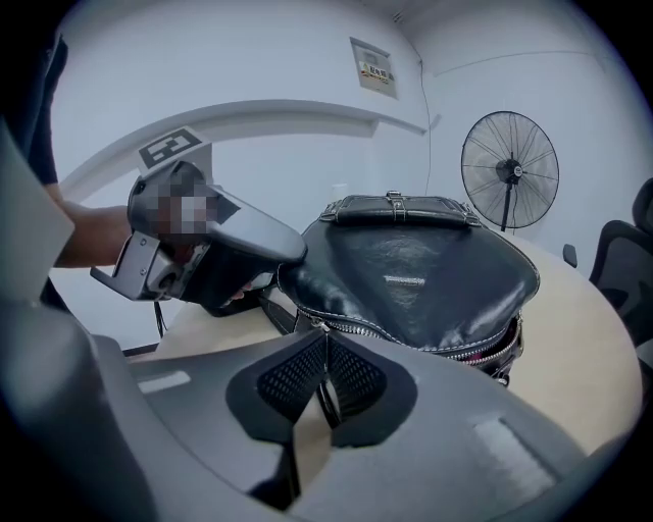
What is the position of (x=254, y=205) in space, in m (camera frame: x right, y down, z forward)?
(-0.459, -0.335, 0.905)

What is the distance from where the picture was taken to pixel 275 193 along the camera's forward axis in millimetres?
940

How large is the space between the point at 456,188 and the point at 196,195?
166.8 centimetres

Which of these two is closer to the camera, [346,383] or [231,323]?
[346,383]

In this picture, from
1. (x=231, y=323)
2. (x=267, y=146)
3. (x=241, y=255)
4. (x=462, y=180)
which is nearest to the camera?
(x=241, y=255)

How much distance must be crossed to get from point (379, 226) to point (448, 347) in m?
0.162

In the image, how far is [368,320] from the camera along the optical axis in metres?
0.090

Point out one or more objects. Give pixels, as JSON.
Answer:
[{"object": "black leather bag", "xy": [418, 274]}, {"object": "standing fan", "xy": [508, 168]}]

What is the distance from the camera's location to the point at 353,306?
0.097m

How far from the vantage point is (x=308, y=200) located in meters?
1.050

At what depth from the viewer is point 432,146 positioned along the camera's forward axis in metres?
1.103

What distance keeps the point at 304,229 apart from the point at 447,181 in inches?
52.83

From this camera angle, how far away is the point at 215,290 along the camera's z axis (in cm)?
11.1

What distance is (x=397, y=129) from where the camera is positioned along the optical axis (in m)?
1.048

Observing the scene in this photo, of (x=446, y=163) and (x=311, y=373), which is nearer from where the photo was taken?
(x=311, y=373)

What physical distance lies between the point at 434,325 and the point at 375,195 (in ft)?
4.482

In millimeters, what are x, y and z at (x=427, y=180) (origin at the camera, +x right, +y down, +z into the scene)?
(1004, -770, 1291)

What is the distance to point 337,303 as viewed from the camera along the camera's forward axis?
4.11 inches
